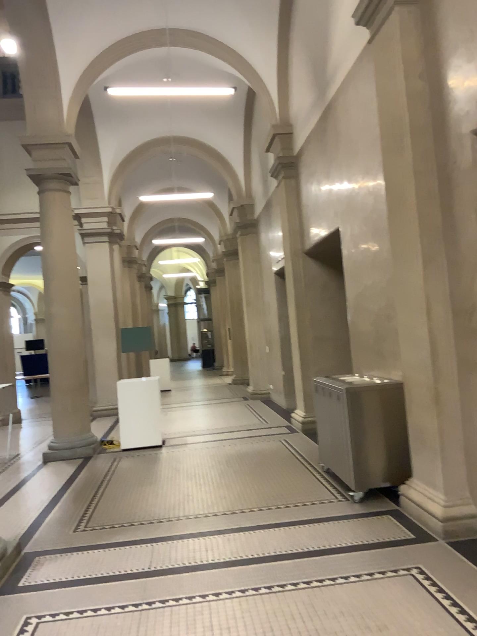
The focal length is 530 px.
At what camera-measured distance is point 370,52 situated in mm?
4504

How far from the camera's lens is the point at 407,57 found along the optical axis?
3969 millimetres

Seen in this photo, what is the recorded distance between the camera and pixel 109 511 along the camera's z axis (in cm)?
474

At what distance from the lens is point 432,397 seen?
3947mm

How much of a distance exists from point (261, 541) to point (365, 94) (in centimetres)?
400

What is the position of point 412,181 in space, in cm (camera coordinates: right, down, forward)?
(131, -97, 398)

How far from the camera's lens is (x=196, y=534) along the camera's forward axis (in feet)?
13.7

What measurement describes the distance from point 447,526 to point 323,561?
0.94 metres

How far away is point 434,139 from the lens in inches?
150

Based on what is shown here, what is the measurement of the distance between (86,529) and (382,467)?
8.30ft

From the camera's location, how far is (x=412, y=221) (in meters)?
4.02

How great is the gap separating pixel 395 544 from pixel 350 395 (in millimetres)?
1382

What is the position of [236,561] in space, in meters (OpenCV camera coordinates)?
(-0.01, 1.72, 3.64)

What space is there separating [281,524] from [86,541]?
153 centimetres

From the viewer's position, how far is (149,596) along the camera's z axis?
324 centimetres

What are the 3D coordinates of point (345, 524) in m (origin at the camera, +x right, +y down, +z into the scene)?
(0.85, 1.67, 4.16)

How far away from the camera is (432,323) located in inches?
154
